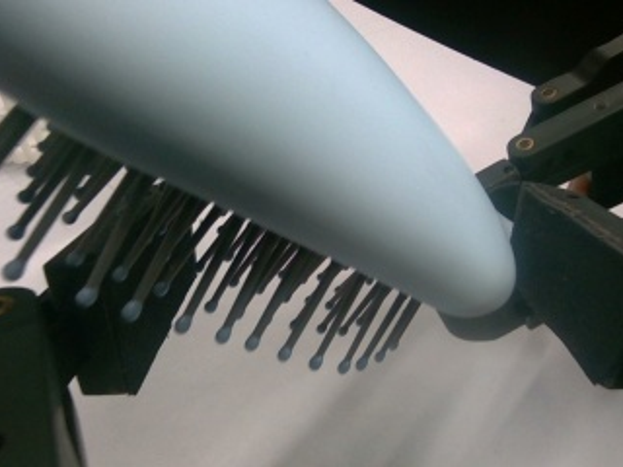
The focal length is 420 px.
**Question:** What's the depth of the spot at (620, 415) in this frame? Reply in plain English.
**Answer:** In camera coordinates, the spot at (620, 415) has a depth of 0.183 m.

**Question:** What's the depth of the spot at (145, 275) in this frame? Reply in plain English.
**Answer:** In camera coordinates, the spot at (145, 275) has a depth of 0.075 m.

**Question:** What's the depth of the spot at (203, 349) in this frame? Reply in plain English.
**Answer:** In camera coordinates, the spot at (203, 349) has a depth of 0.171 m.

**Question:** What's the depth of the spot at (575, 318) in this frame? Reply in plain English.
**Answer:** In camera coordinates, the spot at (575, 318) has a depth of 0.081 m.

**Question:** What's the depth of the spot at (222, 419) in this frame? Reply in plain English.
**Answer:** In camera coordinates, the spot at (222, 419) has a depth of 0.153 m.

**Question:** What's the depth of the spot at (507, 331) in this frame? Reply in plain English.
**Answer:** In camera coordinates, the spot at (507, 331) has a depth of 0.112 m.

